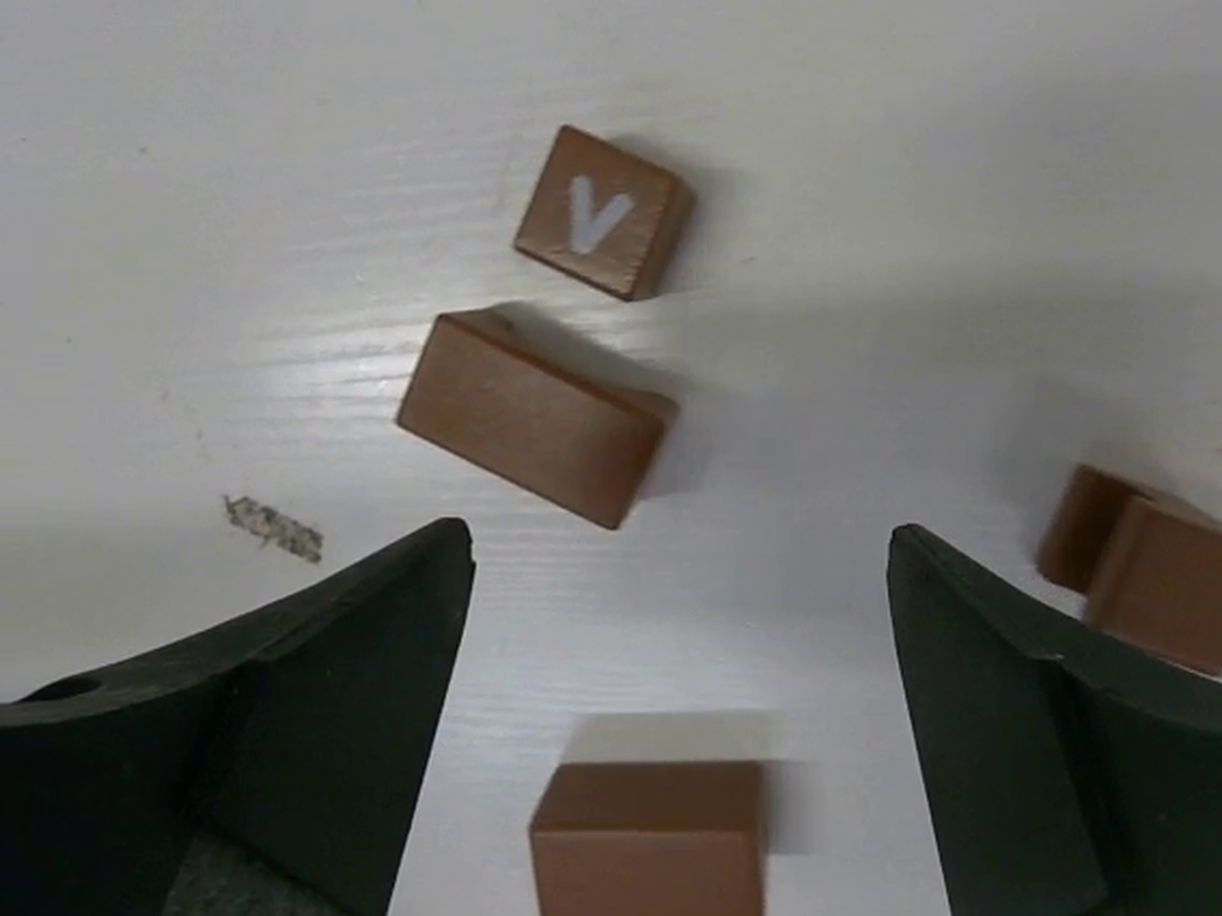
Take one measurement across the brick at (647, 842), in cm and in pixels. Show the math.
Physical size ≈ 6.0 cm
Edge pixels: (531, 842), (766, 842)
Size in pixels = 766 − 531 = 235 px
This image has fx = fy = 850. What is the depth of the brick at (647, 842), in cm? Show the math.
Depth = focal length × physical size / size in pixels = 850 × 6.0 / 235 = 21.7 cm
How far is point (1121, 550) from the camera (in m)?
0.177
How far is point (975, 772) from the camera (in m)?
0.104
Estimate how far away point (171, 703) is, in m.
0.072
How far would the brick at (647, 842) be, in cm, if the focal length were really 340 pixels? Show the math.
Depth = focal length × physical size / size in pixels = 340 × 6.0 / 235 = 8.7 cm
